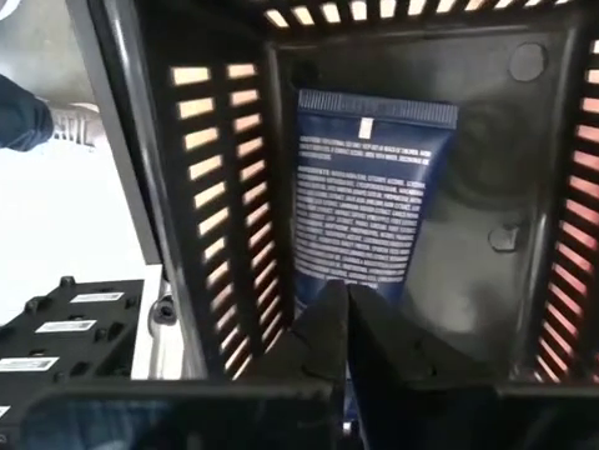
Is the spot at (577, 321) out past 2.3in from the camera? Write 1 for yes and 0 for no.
1
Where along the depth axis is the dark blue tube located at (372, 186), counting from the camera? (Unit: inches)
4.5in
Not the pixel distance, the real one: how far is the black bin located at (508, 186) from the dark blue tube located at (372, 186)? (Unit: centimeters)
4.3cm
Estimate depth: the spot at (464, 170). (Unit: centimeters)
12.0cm
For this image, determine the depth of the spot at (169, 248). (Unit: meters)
0.089m
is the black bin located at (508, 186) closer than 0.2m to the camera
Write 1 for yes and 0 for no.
1
